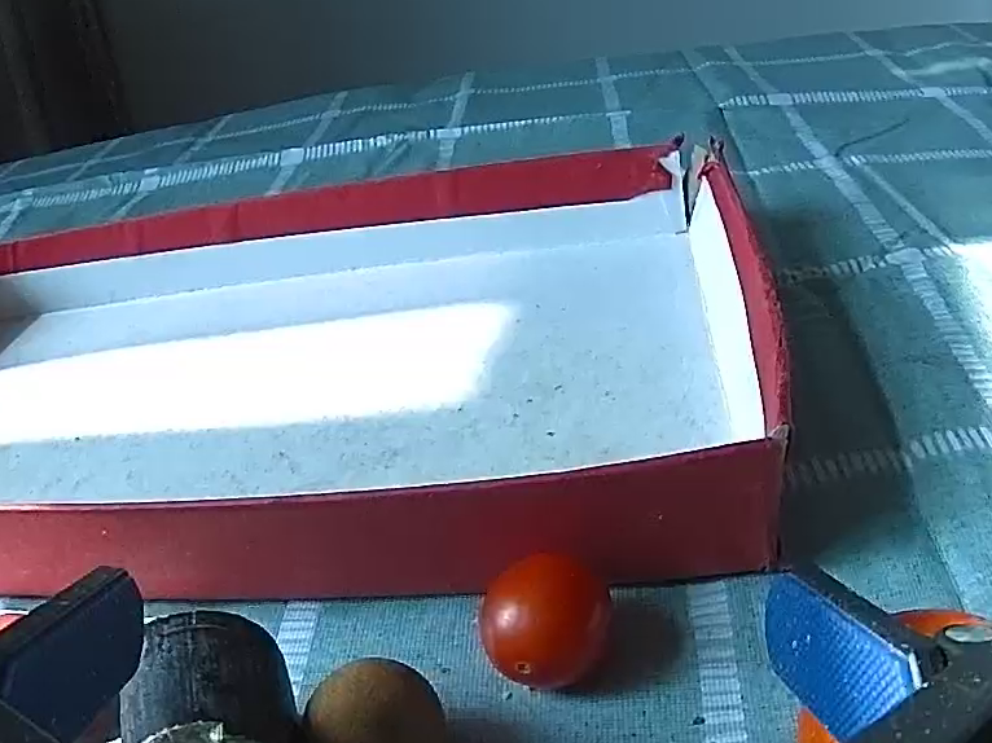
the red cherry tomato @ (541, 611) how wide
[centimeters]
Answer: About 2.5 cm, judging by the image.
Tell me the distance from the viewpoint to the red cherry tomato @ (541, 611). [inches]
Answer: Roughly 7.0 in.
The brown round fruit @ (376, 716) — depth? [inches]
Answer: About 6.3 in from the camera.
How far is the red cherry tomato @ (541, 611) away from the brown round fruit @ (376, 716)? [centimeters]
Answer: Estimated: 3.8 cm.
